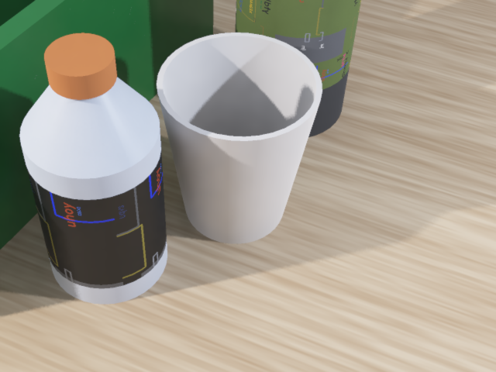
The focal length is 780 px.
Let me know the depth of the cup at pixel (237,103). 45.6 cm
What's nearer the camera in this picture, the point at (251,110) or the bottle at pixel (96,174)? the bottle at pixel (96,174)
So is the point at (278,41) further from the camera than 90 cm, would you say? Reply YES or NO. NO
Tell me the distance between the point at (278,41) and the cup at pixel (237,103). 4.9 cm
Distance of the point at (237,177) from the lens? 39.8 cm
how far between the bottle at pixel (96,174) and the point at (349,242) 17.2 cm
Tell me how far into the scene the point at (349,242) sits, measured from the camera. 45.7 cm
